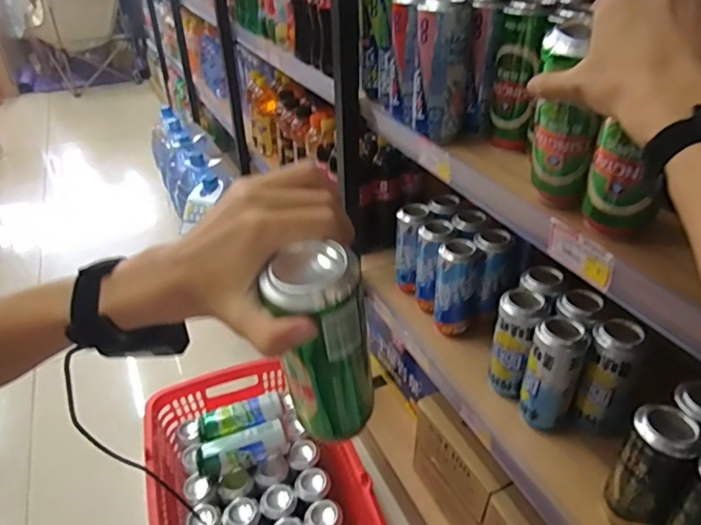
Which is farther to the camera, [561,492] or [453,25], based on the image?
[561,492]

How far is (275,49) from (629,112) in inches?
38.21

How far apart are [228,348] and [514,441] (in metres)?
0.903

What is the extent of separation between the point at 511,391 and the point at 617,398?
0.140 m

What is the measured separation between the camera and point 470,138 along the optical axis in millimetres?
678

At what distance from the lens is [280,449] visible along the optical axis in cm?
94.6

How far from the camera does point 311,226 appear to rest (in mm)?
338

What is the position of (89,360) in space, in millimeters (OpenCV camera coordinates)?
(-663, 249, 1308)

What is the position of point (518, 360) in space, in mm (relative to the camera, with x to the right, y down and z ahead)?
(232, 136, 712)

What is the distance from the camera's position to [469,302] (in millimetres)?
827

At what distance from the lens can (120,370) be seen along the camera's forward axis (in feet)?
4.403

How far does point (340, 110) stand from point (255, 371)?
1.873ft

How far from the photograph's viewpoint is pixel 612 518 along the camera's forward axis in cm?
60.2

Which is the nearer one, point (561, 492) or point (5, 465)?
point (561, 492)

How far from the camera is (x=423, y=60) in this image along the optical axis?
61.4 centimetres

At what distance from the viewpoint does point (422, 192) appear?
1.055m

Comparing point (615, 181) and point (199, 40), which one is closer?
point (615, 181)

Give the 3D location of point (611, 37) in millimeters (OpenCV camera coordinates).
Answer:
(182, -157, 359)

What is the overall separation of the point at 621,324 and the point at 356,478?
0.492m

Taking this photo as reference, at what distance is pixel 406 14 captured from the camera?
63.4cm

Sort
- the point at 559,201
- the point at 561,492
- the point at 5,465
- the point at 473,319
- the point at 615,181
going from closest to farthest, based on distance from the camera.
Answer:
the point at 615,181, the point at 559,201, the point at 561,492, the point at 473,319, the point at 5,465

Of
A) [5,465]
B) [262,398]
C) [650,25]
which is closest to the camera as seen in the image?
[650,25]

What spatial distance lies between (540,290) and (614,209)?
0.905 ft
